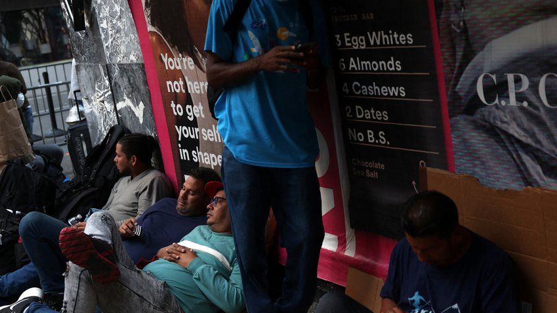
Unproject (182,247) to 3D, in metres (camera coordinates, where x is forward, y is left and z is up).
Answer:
(4.14, 0.59, -0.56)

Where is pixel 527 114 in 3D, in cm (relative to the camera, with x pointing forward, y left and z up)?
(277, -103, 17)

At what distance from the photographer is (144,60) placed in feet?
18.4

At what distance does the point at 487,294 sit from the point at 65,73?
45.0ft

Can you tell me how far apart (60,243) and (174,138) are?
2.28 meters

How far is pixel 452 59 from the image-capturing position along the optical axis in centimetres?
301

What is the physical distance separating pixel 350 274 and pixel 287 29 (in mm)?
1457

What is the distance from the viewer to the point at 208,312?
13.2ft

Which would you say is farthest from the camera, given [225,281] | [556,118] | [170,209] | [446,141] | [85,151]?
[85,151]

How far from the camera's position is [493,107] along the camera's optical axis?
2.90 m

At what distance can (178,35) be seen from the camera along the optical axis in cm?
499

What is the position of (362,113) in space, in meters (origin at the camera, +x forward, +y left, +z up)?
(3.57, -0.45, 0.23)

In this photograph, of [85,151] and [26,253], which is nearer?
[26,253]

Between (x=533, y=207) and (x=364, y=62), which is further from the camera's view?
(x=364, y=62)

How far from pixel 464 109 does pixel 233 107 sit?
1136 millimetres

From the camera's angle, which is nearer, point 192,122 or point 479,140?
point 479,140

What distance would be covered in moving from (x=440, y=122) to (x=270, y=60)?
2.81 feet

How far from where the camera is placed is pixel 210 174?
15.2 feet

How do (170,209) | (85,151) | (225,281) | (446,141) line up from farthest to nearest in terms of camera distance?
(85,151)
(170,209)
(225,281)
(446,141)

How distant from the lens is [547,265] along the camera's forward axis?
9.05 feet

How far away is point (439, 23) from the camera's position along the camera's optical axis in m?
3.02

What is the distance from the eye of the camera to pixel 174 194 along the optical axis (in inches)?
223

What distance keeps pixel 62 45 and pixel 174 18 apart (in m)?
14.9
